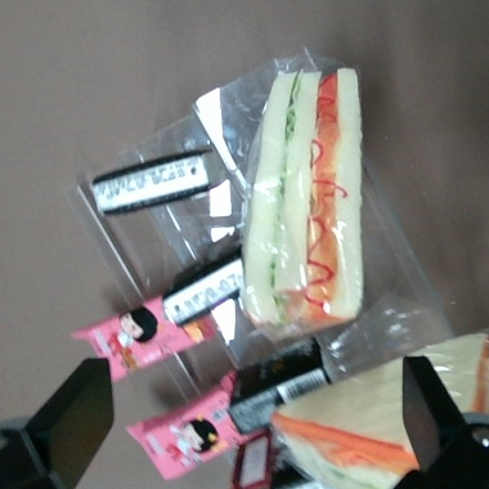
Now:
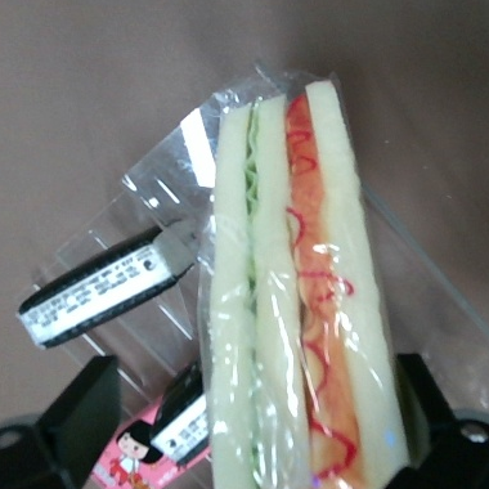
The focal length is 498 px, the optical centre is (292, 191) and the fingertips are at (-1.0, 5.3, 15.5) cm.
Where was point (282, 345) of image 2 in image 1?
[299, 214]
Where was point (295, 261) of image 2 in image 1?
[312, 173]
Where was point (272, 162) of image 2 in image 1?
[305, 112]
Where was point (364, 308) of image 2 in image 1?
[352, 206]
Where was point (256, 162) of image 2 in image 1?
[295, 110]
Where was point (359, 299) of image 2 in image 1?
[349, 201]
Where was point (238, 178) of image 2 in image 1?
[282, 116]
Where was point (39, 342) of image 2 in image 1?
[100, 210]
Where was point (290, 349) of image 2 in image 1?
[303, 218]
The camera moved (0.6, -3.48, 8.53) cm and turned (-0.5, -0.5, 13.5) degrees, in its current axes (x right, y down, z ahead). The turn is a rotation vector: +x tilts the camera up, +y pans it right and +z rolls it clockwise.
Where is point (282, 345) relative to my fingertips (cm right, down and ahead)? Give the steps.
In image 1: (299, 214)
Lens distortion: small
Corrected for the turn = (299, 214) rotated by (0.5, 0.5, -13.5) degrees = (308, 207)
Parallax in y = 207 - 345 = -138 px
Pixels from centre = 207 - 191 = 16 px
Depth = (focal length × move down - pixels from centre × move ahead) / parallax = (498 × (-3.48) - 16 × 8.53) / (-138) = (-1733.04 - 136.48) / (-138) = -1869.52 / (-138) = 13.5 cm
Right of the camera = (x - centre x) × depth / focal length = (282 - 292) × 13.5 / 498 = -0.3 cm
Down from the camera = (y - centre y) × depth / focal length = (345 - 191) × 13.5 / 498 = 4.2 cm
From the fingertips = (right, down, depth) - fingertips = (-0.3, 4.2, 13.5) - (-1.0, 5.3, 15.5) = (0.7, -1.1, -2.0) cm
Would the fingertips close on that exact spot? maybe
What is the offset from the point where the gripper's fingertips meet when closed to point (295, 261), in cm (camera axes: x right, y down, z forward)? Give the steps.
In image 1: (312, 173)
Lens distortion: small
Corrected for the turn = (312, 173) rotated by (0.5, 0.5, -13.5) degrees = (311, 164)
Parallax in y = 164 - 261 = -97 px
Pixels from centre = 164 - 191 = -27 px
Depth = (focal length × move down - pixels from centre × move ahead) / parallax = (498 × (-3.48) - (-27) × 8.53) / (-97) = (-1733.04 - (-230.31)) / (-97) = -1502.73 / (-97) = 15.5 cm
Right of the camera = (x - centre x) × depth / focal length = (295 - 292) × 15.5 / 498 = 0.1 cm
Down from the camera = (y - centre y) × depth / focal length = (261 - 191) × 15.5 / 498 = 2.2 cm
From the fingertips = (right, down, depth) - fingertips = (0.1, 2.2, 15.5) - (-1.0, 5.3, 15.5) = (1.1, -3.1, 0.0) cm
Would the fingertips close on that exact spot? no
